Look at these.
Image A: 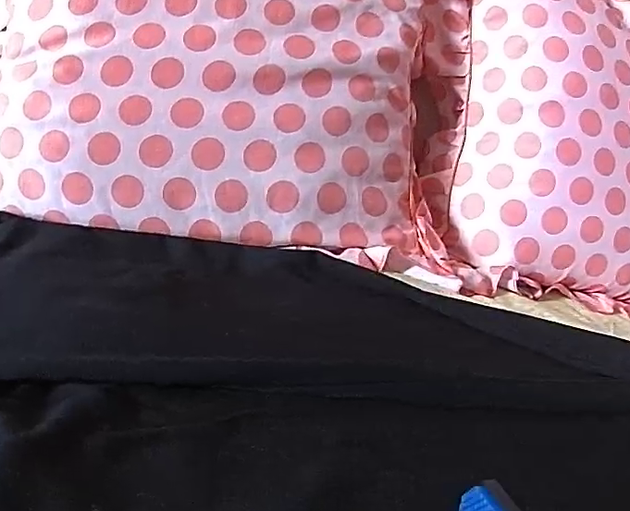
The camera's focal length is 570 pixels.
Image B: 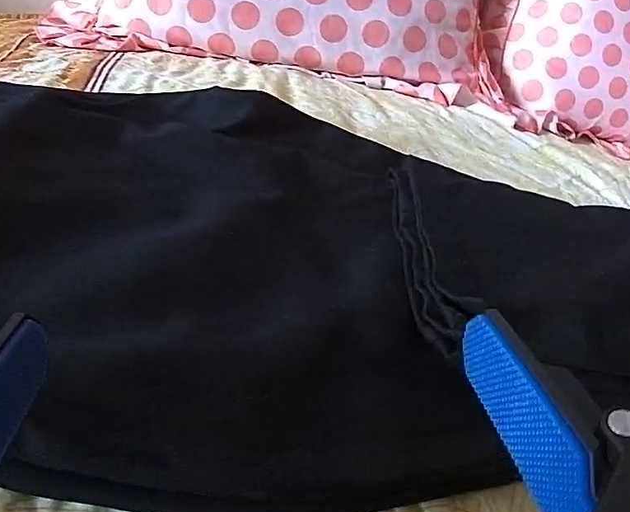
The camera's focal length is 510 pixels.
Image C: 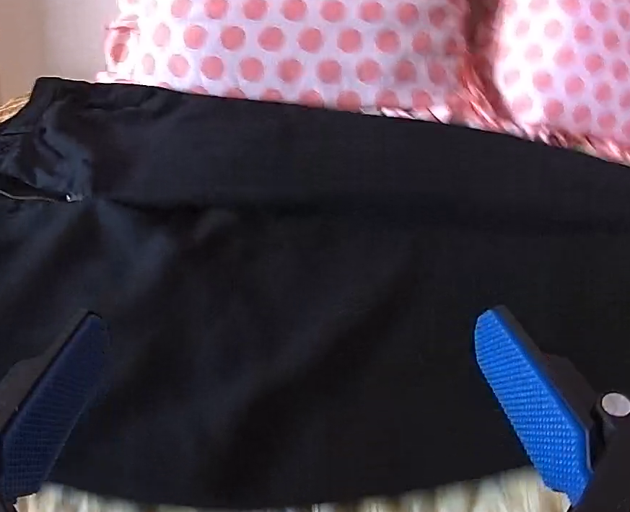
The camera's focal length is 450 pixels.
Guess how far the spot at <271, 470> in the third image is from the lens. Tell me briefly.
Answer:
Approximately 15.2 cm.
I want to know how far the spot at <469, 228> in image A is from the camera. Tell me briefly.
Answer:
57.0 cm or so.
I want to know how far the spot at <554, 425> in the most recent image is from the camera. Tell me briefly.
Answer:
It's about 7.3 cm away.
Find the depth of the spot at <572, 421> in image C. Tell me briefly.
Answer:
Looks like 6.8 cm.
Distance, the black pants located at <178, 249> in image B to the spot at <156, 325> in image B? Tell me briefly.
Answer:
Roughly 4.3 cm.
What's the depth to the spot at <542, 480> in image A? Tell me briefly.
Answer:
25.3 cm, roughly.
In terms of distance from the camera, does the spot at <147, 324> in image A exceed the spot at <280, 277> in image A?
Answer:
No
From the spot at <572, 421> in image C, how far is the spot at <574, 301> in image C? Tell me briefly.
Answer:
My estimate is 21.2 cm.
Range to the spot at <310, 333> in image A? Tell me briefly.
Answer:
Maybe 31.4 cm.
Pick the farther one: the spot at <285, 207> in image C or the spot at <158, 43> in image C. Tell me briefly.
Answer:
The spot at <158, 43> in image C is deeper.
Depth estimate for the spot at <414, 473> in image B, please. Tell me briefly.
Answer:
Approximately 14.3 cm.
